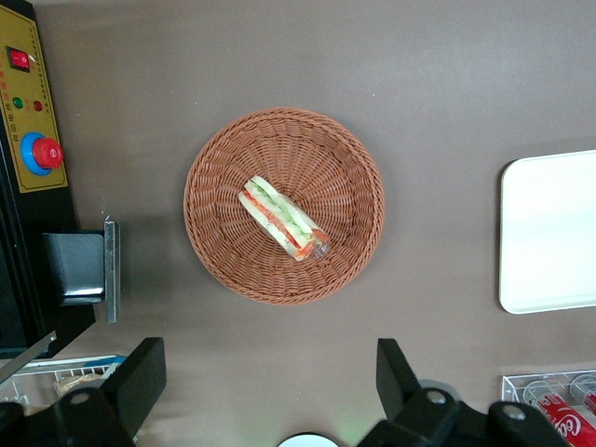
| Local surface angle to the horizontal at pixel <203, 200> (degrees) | 59 |
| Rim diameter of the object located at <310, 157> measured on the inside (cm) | 27.5 |
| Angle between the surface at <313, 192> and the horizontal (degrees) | 2 |
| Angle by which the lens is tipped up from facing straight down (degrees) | 14 |
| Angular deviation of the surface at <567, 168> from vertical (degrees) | 89 |
